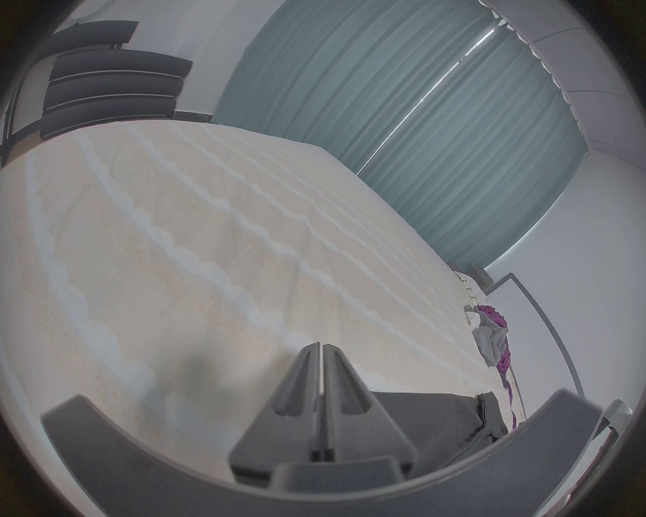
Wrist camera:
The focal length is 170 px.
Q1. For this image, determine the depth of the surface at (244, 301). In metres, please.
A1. 0.118 metres

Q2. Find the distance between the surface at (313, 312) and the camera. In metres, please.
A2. 0.152 metres

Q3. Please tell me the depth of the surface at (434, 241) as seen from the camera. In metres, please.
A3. 1.503 metres

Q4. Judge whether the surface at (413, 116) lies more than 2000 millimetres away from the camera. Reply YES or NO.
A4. NO

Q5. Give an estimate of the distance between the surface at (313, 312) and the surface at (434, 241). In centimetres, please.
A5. 174.8 centimetres

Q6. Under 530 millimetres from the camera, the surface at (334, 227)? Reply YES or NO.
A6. YES

